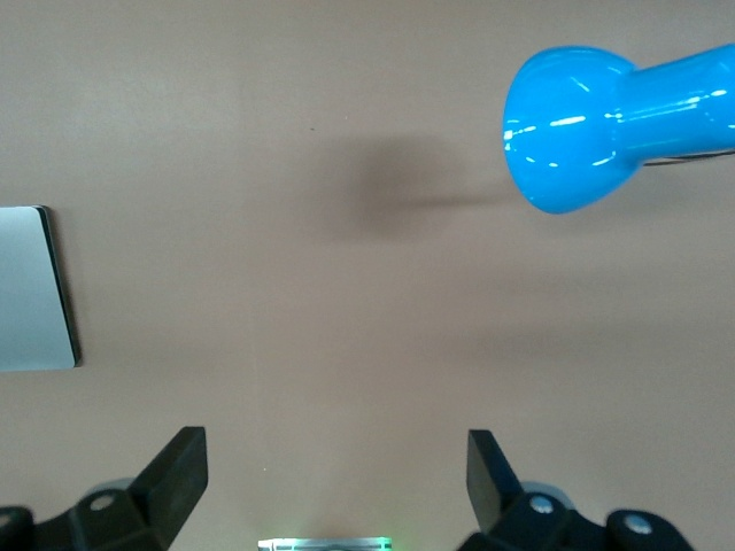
(1) Let me know the depth of the surface at (16, 216). [m] Reply in plain English.
Solution: About 0.532 meters.
(2) Compared with the surface at (698, 465), is the surface at (681, 194) farther from the camera?
Solution: no
(3) How far is the surface at (291, 397) from me, looking through this camera (m)? Reply in plain English.
Solution: 0.602 meters.
(4) Based on this photo, what's the distance between the surface at (498, 403) and the surface at (16, 216) (m)? Reply in plain English.
Solution: 0.657 meters or so.
(5) Camera-to-surface at (498, 403) range (m)? Reply in plain English.
Solution: Depth: 0.608 meters.
(6) distance camera the surface at (510, 312)
[m] Reply in plain English.
Solution: It's about 0.579 meters away.
